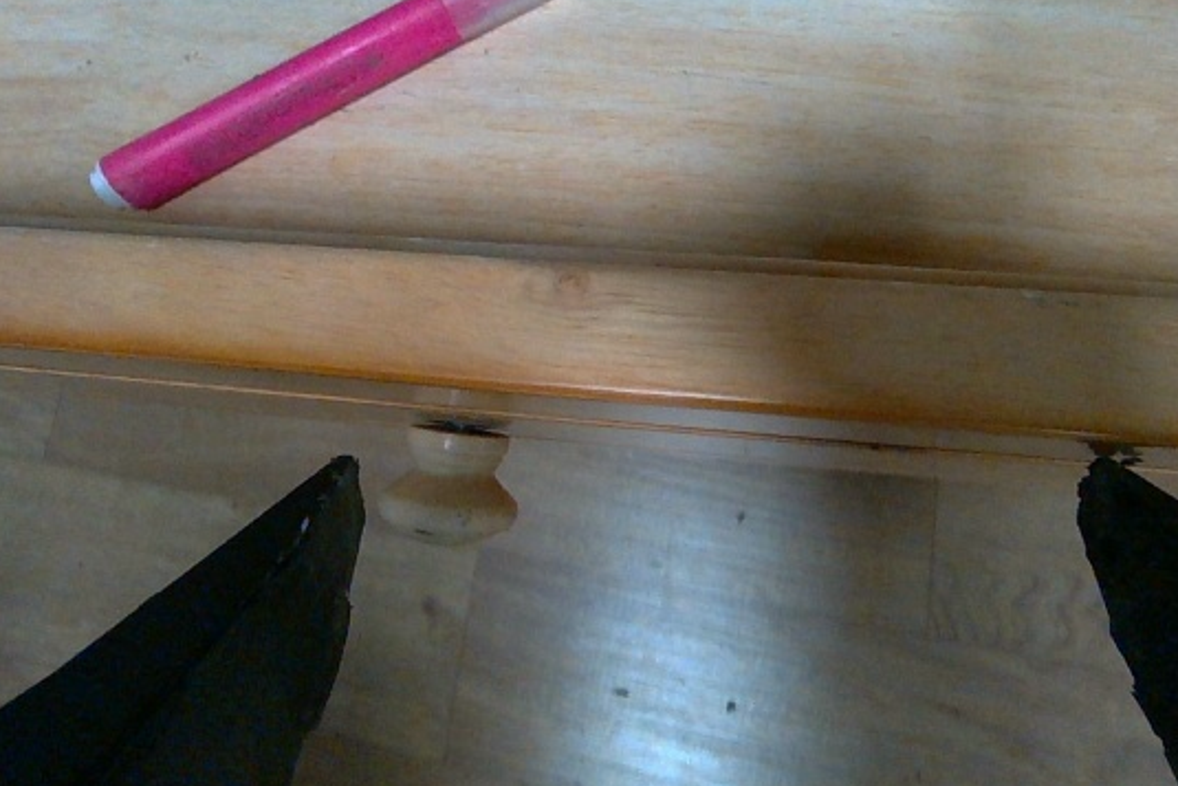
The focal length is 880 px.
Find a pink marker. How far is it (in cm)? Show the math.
Pixel: (159, 166)
Endpoints: (322, 44), (351, 101)
Apparent size = sqrt((351 - 322)^2 + (101 - 44)^2) = 64 px
Real size ≈ 1.5 cm
Distance from the camera = focal length * real size / apparent size = 880 * 1.5 / 64 = 20.6 cm
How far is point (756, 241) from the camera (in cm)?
19.2
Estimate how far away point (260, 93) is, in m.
0.205
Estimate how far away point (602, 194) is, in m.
0.200
